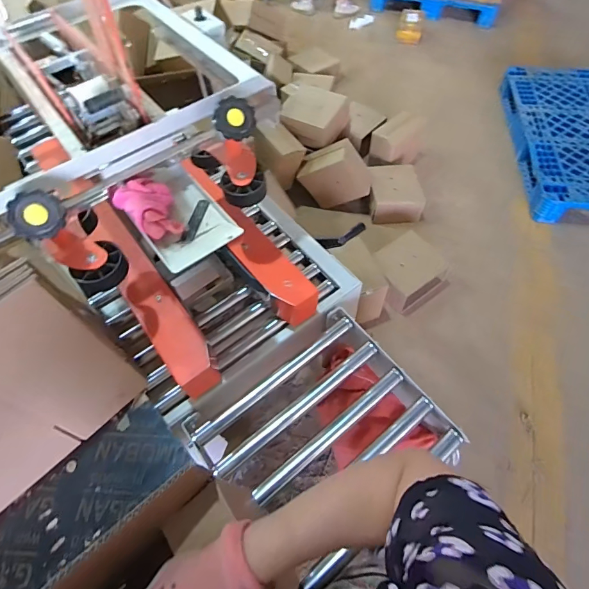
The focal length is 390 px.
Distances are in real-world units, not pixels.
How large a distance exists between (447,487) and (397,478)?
0.07 meters

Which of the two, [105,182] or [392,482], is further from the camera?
[105,182]

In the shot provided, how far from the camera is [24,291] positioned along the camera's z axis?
0.50m

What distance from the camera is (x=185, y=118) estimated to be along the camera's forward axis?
2.039 feet

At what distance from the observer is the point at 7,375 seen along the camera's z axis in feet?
1.81

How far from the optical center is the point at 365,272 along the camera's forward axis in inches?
68.88

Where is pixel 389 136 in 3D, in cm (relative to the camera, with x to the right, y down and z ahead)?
(58.3, -97.5, 233.3)

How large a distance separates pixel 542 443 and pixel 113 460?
2.14 metres

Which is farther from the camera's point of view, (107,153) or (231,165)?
(231,165)

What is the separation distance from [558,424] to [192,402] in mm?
2061

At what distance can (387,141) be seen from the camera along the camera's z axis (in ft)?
7.75

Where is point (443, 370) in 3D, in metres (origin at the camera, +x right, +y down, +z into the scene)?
(0.782, 0.393, 2.051)

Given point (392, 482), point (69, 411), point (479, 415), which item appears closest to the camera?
point (392, 482)

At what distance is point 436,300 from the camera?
6.961 ft

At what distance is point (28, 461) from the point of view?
0.66m

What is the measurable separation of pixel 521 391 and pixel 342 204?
1440mm

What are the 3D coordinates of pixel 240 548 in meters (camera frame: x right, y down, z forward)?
(-0.049, 0.230, 0.369)

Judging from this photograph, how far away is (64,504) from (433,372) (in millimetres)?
1769

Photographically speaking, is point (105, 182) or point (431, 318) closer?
point (105, 182)

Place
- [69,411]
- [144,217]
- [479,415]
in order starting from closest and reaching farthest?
[144,217], [69,411], [479,415]

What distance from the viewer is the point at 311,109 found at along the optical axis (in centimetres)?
200.8

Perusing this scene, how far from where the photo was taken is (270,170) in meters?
2.01

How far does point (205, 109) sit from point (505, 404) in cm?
199.2
